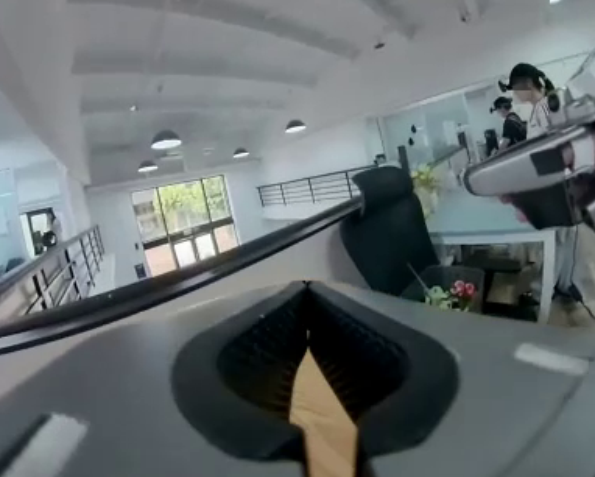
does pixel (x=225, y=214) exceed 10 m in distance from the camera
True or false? False
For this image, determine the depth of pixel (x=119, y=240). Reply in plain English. About 5.83 m.
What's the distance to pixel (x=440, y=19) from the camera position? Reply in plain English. I'd say 2.82 m.
